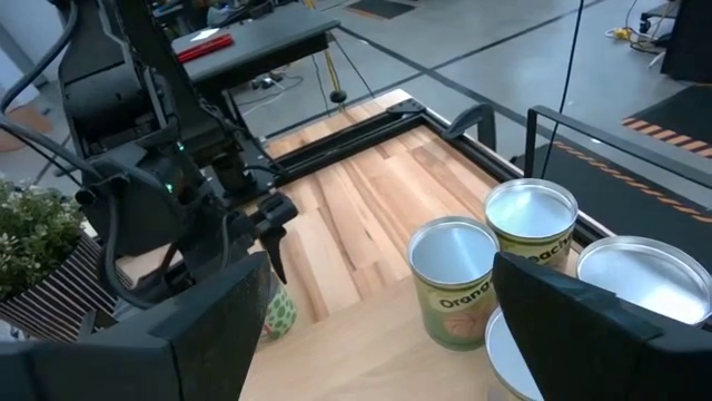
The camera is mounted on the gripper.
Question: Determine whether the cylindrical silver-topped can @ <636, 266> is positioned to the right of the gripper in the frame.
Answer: yes

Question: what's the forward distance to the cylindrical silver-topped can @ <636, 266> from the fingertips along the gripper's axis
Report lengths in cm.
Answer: roughly 10.5 cm

